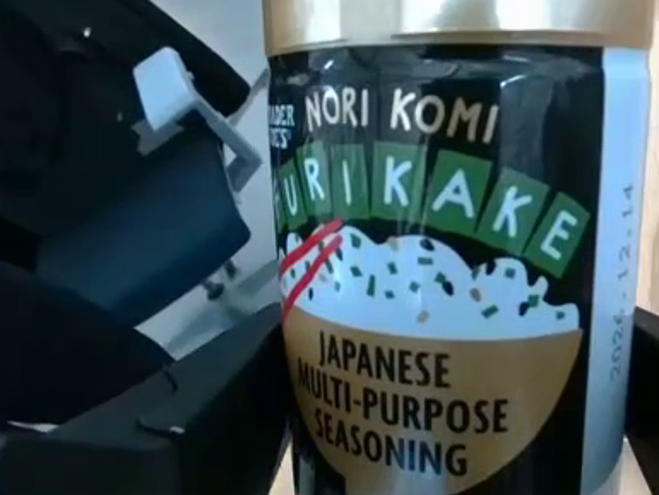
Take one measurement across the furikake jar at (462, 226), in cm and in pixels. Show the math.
Physical size ≈ 5.0 cm
Endpoints: (276, 226), (637, 226)
Apparent size = 637 − 276 = 361 px
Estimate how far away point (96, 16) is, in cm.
111.8
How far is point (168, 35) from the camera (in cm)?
124.0
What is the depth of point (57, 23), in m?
1.091
